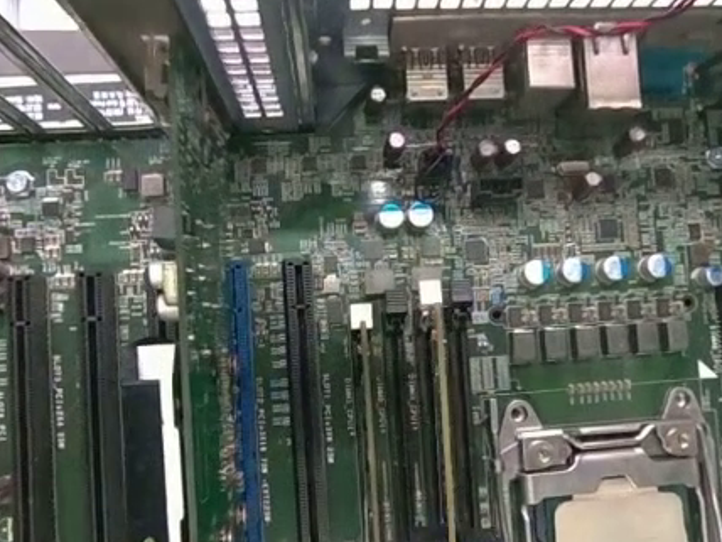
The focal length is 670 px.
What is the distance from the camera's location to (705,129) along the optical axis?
0.741ft

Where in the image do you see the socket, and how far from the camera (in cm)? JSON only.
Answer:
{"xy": [619, 529], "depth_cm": 20.1}

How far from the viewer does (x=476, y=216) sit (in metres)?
0.22

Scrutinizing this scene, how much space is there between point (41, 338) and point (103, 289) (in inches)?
0.92

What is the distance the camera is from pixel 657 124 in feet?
0.74

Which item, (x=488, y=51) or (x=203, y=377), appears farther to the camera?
(x=488, y=51)

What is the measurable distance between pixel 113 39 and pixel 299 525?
143 mm

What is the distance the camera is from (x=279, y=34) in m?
0.15

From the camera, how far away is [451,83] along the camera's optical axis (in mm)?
211

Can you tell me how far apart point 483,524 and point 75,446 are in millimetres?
128

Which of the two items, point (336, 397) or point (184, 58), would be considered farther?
point (336, 397)

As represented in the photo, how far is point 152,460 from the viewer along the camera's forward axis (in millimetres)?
140

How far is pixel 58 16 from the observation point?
147 millimetres

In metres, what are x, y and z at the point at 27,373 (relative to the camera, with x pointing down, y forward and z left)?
(0.031, 0.206, 0.099)

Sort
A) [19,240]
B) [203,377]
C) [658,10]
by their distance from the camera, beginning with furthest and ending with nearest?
[19,240] → [658,10] → [203,377]

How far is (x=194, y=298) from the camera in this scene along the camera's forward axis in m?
0.15

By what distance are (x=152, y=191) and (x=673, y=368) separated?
179 millimetres

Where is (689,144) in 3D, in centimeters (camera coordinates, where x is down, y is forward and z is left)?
(-4.4, 22.5, -11.4)
